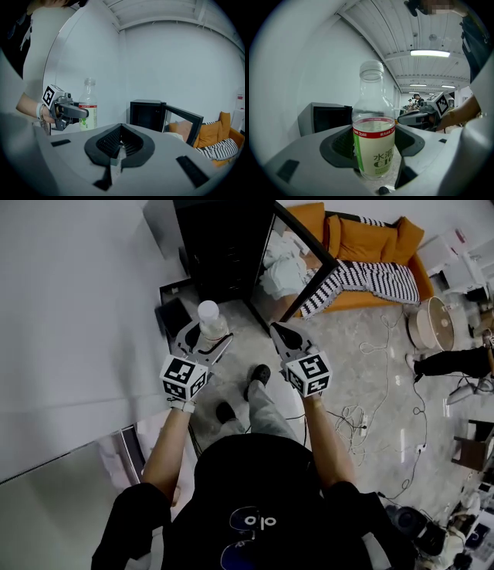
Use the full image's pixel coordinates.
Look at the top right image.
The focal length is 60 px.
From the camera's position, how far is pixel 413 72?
8.590 ft

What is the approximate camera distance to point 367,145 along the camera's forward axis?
6.8 cm

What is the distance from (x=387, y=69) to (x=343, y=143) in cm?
313.8

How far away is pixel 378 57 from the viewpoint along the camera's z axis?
6.245ft

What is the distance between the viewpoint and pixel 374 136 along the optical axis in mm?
67

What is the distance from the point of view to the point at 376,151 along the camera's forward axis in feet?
0.235

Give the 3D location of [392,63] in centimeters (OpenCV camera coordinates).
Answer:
(89.9, -154.0, 235.5)

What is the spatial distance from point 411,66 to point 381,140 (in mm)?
3198

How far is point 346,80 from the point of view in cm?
97.1

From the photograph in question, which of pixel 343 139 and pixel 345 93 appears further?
pixel 345 93

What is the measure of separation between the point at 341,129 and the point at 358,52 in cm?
152.6

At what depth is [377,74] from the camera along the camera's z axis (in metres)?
0.092

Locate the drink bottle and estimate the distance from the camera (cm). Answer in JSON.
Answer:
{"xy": [373, 141], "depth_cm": 6.7}

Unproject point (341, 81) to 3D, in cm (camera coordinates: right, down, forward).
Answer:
(-52.3, -27.8, 89.3)

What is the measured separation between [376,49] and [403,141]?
210.2 centimetres

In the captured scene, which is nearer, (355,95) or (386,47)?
(355,95)

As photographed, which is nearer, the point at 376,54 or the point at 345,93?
the point at 345,93
